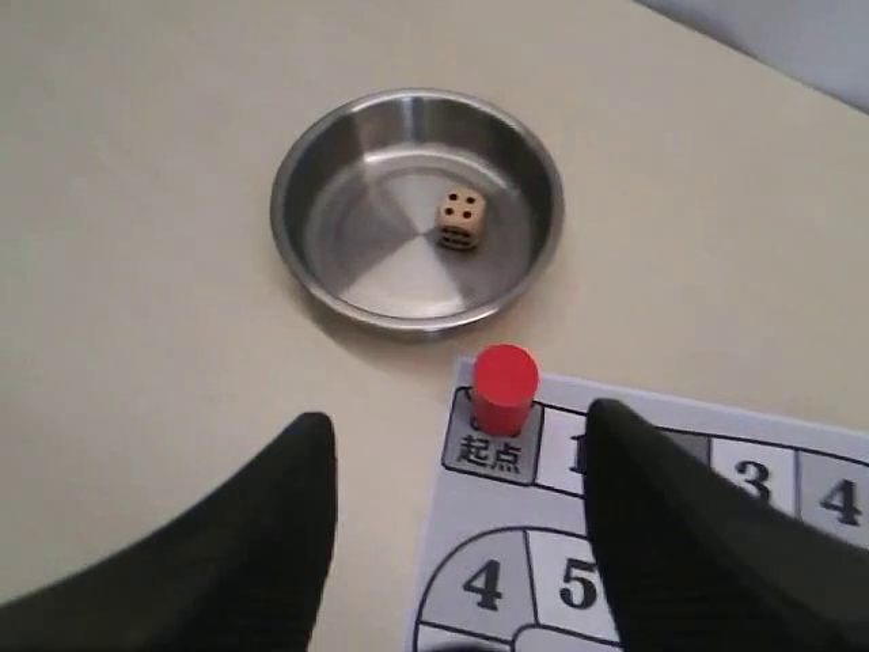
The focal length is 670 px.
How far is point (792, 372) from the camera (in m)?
0.398
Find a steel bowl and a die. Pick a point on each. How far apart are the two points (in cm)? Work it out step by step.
Steel bowl: at (363, 182), depth ≈ 46.4 cm
Die: at (463, 207), depth ≈ 42.0 cm
Gap in the image plane ≈ 7.1 cm
Depth gap = 46.4 - 42.0 = 4.4 cm
Total distance = sqrt(gap in the image plane^2 + depth gap^2) = sqrt(7.1^2 + 4.4^2) = 8.4 cm
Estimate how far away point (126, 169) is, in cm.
47.4
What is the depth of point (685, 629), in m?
0.077
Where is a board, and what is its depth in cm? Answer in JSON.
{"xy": [508, 580], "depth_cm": 34.6}
